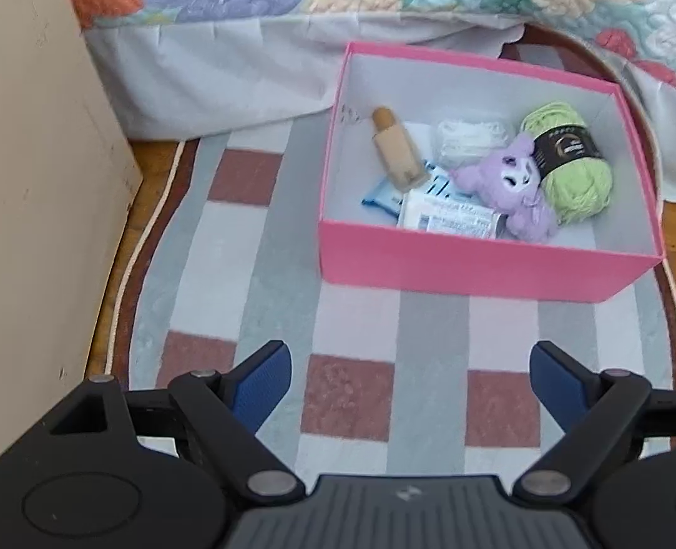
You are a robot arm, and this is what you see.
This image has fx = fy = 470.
Q: Where along the depth axis is point 186,511, counting from the camera? No need to be exact.
A: 6 cm
Q: Are the camera and point 523,213 separated by more than 27 cm?
A: yes
Q: Taking 60 cm as the threshold, is point 358,259 beyond it from the camera?
A: no
Q: If you measured straight from point 586,343 to point 186,511 with a ruler, what would you get? No need to be exact.
A: 43 cm
